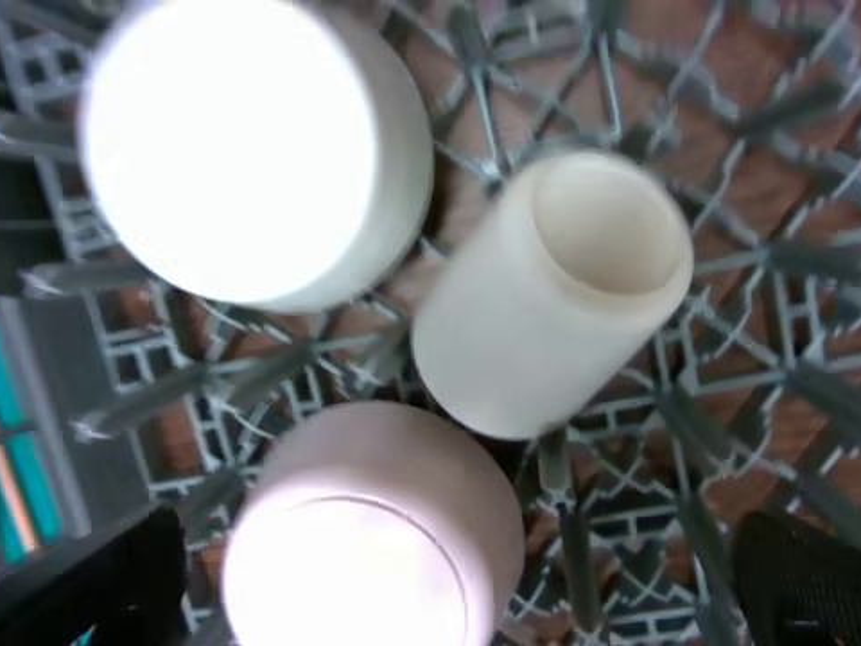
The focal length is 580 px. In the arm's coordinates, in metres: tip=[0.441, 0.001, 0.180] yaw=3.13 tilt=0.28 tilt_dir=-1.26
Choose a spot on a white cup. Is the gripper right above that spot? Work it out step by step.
White cup: at (255, 137)
Going straight down, the gripper lands at: (485, 389)
Offset right in the picture ≈ -0.070 m
Offset up in the picture ≈ 0.075 m
Picture right, in the arm's axes = (cos(yaw), sin(yaw)) = (cos(3.13), sin(3.13)) = (-1.000, 0.012)
Picture up, in the arm's axes = (-sin(yaw), cos(yaw)) = (-0.012, -1.000)
Move = offset right × picture right + offset up × picture up = -0.070 × (-1.000, 0.012) + 0.075 × (-0.012, -1.000) = (0.069, -0.076) m
Goal = tip + move = (0.441, 0.001) + (0.069, -0.076) = (0.510, -0.075) m
Distance to move = √(0.069² + (-0.076)²) = 0.103 m
Lined up (within 0.02 m)? 0.103 ≥ 0.02, so no
